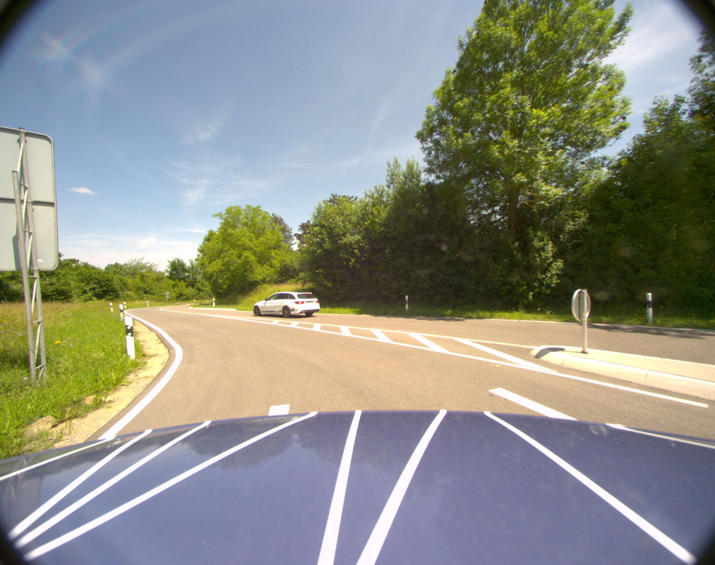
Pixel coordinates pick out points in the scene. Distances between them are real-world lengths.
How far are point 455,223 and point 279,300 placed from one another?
1038 centimetres

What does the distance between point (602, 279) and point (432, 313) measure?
7.61m

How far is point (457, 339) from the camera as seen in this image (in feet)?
24.8

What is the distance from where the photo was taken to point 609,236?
37.0 ft

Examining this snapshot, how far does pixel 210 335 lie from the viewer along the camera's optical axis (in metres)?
9.43

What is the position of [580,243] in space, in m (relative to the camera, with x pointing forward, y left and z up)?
(11.29, -9.97, 1.86)

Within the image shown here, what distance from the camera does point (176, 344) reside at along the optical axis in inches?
316

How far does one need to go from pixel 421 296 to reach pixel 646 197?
10930 mm

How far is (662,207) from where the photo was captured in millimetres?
9777

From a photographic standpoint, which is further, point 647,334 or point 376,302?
point 376,302

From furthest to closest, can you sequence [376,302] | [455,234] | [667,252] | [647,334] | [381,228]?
1. [376,302]
2. [381,228]
3. [455,234]
4. [667,252]
5. [647,334]

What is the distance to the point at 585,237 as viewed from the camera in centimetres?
1147

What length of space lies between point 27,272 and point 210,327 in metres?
7.60

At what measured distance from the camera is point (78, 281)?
38874mm

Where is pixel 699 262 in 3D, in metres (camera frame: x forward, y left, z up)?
(9.06, -12.31, 0.84)

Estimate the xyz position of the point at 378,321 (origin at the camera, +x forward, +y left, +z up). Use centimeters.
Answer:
(1229, -95, -176)

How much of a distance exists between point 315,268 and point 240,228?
1513 cm

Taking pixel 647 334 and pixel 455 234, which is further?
pixel 455 234

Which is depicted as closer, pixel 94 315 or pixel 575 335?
pixel 575 335

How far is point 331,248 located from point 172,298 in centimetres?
5805

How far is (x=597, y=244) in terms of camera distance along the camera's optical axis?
11096 millimetres

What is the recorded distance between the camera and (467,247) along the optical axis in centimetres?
1407

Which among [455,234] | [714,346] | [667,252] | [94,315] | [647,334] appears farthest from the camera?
[94,315]
